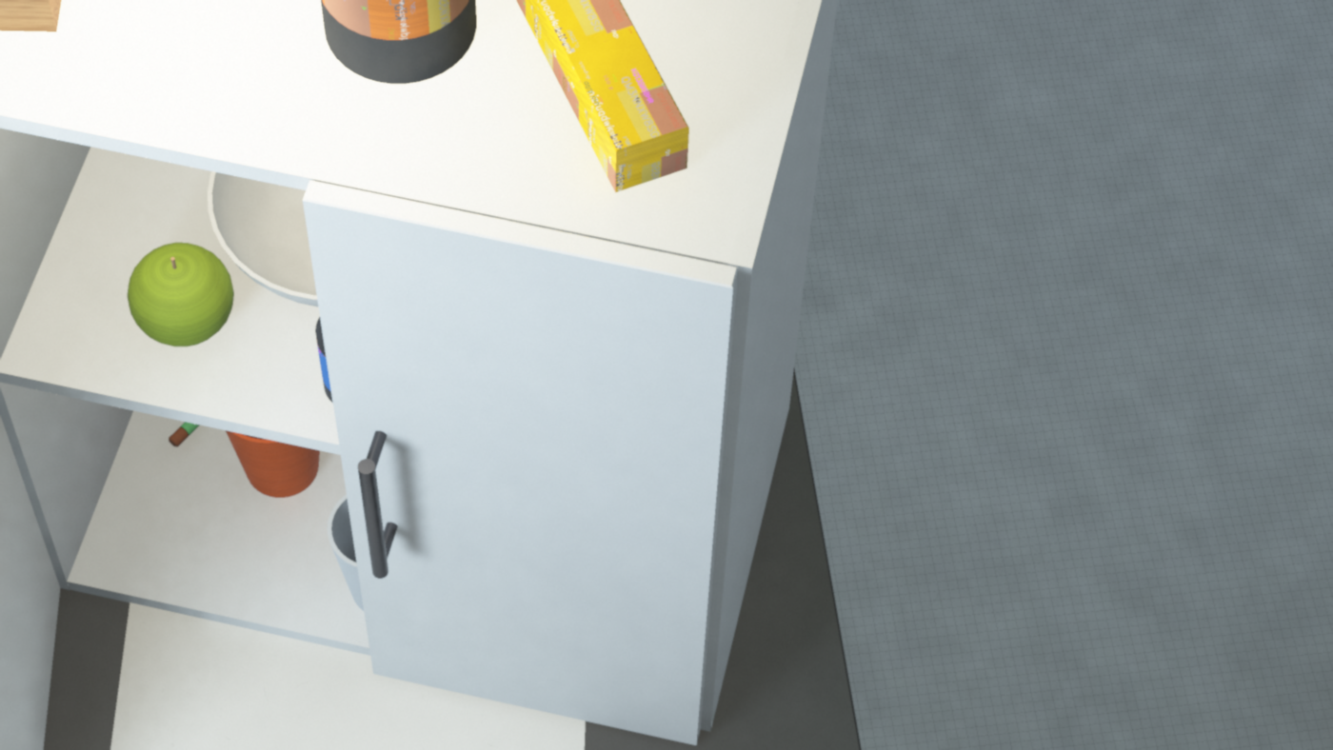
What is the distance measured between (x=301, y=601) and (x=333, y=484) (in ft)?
0.331

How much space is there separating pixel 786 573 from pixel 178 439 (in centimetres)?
47.4

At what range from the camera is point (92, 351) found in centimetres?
182.5

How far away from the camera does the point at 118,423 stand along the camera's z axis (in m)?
2.112

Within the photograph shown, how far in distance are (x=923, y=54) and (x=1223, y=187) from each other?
41.7 centimetres

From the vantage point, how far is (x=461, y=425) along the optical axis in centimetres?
170.5

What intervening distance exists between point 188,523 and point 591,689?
34.6 cm

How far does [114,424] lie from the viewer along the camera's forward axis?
210.3cm

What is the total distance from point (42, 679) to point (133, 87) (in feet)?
1.947

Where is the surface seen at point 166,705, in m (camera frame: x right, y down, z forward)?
(-0.365, 0.241, 2.028)

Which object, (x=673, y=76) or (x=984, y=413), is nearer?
(x=673, y=76)

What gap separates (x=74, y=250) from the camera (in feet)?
6.126

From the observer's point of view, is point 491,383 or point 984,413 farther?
point 984,413

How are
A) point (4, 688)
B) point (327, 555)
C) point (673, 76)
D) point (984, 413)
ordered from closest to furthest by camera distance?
1. point (673, 76)
2. point (4, 688)
3. point (327, 555)
4. point (984, 413)

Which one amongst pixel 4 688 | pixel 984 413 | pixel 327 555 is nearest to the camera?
pixel 4 688

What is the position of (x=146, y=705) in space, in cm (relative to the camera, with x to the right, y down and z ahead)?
(-37.9, 24.1, 202.7)

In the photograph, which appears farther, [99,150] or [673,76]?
[99,150]

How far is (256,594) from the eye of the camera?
206.3 cm

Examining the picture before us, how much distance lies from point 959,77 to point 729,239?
6.762 feet

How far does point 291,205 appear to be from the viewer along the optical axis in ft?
6.184

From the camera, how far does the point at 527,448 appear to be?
1.710 metres

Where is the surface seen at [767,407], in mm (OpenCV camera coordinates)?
(70, 23, 1909)

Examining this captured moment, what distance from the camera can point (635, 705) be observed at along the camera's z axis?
198.5 cm
